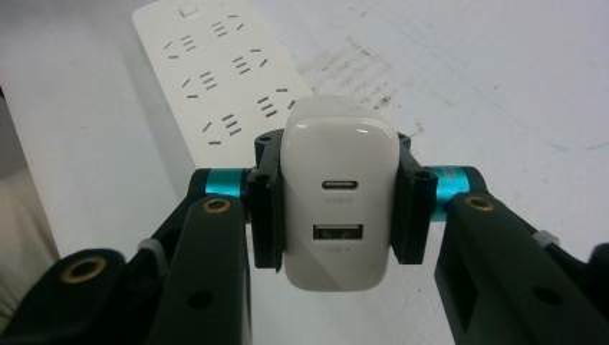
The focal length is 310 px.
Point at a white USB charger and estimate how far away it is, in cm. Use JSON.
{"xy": [338, 194], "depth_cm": 9.1}
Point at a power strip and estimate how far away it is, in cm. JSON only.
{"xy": [223, 79], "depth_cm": 21.3}
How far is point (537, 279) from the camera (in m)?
0.052
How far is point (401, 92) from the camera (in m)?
0.233
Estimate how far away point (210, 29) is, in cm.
23.5
